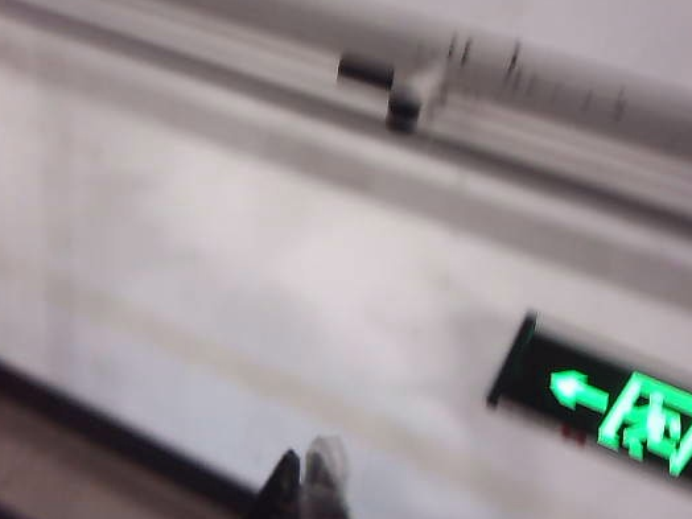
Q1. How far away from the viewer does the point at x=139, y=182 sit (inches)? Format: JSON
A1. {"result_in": 37.4}

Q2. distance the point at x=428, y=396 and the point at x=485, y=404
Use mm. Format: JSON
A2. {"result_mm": 85}

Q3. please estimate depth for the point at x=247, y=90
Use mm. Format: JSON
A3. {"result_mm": 812}

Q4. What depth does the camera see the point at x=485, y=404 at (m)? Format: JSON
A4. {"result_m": 0.893}

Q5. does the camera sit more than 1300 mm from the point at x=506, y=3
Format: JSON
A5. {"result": false}

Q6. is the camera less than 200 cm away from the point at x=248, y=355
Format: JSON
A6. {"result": true}

